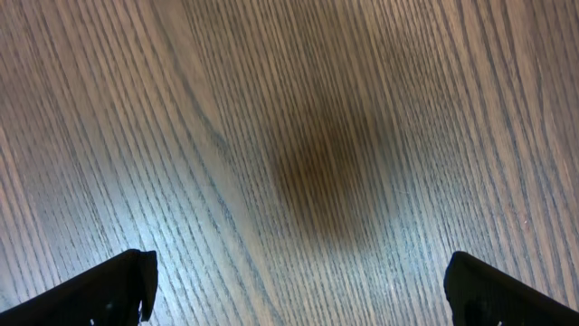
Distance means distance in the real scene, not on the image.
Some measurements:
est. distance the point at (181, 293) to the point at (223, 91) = 0.115 meters
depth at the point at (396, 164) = 0.153 meters
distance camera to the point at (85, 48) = 0.156 meters
